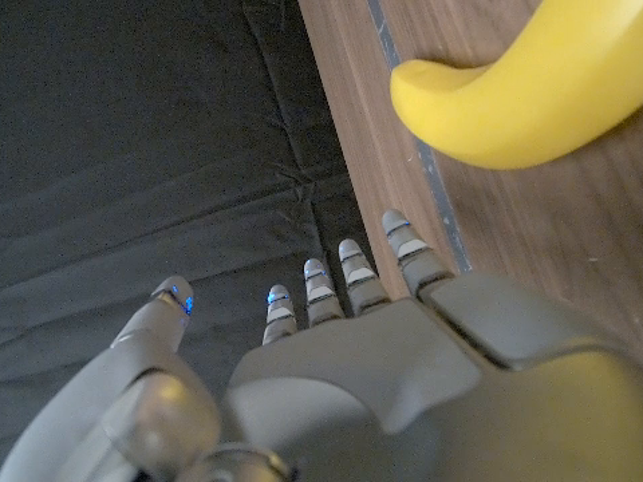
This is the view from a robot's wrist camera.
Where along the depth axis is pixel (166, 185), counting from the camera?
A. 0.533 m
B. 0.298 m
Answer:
A.
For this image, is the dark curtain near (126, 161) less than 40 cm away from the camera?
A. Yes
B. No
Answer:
B.
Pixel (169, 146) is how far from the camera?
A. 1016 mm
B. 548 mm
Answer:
B.
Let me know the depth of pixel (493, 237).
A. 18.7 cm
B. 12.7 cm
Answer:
A.
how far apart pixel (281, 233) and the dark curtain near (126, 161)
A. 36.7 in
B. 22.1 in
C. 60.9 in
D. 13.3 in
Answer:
D.
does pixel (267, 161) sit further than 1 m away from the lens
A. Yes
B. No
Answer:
B.
